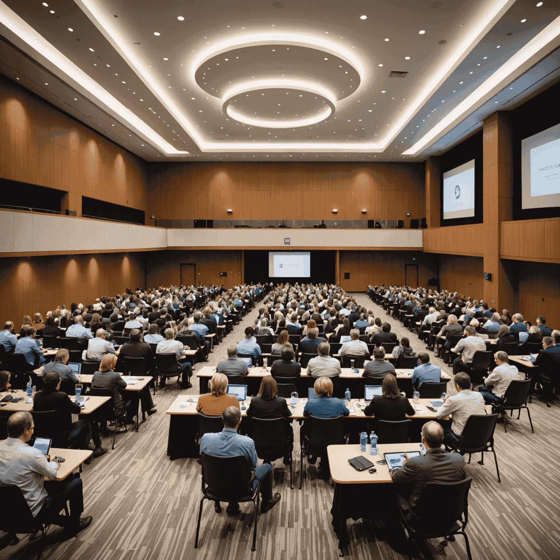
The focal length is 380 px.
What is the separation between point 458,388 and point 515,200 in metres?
12.9

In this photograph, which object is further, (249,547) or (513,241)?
(513,241)

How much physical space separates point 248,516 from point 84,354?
458cm

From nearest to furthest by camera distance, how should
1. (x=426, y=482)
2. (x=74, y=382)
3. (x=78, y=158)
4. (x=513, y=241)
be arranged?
(x=426, y=482)
(x=74, y=382)
(x=513, y=241)
(x=78, y=158)

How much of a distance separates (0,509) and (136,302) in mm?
12416

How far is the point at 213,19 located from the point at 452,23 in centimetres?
627

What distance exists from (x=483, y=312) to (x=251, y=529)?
33.8 feet

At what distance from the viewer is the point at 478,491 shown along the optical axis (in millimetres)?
4555

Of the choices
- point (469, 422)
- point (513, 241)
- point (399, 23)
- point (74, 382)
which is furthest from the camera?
point (513, 241)

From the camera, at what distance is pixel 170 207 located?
25047 mm

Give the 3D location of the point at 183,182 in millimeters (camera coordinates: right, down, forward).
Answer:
(-6288, -6384, 24938)

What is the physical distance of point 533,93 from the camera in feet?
42.2

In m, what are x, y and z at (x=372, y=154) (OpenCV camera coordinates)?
(5.41, -7.32, 22.28)

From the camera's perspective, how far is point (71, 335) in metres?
8.90

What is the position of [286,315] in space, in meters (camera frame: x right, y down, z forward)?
(0.19, 1.12, 12.03)

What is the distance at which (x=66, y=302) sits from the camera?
51.8 feet

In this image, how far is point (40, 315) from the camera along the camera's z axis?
1205cm

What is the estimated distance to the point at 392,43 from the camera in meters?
11.0

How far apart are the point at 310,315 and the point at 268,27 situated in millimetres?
8124

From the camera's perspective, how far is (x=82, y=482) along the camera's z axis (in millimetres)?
4664

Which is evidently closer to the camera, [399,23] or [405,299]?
[399,23]

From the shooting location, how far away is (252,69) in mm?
12570

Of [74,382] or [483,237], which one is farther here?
[483,237]
